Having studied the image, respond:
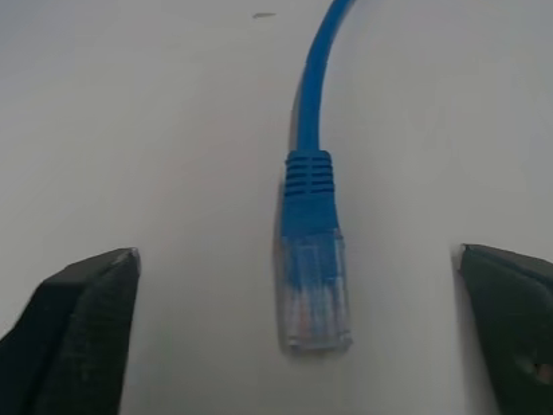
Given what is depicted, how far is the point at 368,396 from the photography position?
91 millimetres

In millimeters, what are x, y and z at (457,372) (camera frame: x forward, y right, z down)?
(93, 32, 29)

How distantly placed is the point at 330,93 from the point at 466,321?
0.062 meters

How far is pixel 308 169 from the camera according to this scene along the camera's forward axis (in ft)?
0.359

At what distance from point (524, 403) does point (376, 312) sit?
0.095 ft

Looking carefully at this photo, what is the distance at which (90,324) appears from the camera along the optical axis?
75mm

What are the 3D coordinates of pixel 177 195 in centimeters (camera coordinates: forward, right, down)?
(11.6, -2.2, -0.3)

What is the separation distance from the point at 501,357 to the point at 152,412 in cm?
5.8

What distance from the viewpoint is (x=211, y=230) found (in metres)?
0.110

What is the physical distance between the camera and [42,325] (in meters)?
0.066

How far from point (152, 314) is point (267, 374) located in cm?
2.4

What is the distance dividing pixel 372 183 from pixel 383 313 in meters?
0.030

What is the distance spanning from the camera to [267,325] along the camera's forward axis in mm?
99

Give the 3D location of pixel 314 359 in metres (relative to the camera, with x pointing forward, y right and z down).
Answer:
(0.095, 0.007, 0.027)

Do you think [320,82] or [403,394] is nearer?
[403,394]

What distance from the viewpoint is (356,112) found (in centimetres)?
12.6

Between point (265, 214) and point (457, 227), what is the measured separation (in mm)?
40

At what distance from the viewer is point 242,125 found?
12.7 centimetres

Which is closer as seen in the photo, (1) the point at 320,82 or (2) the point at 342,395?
(2) the point at 342,395

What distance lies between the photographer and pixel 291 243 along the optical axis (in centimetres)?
10.0
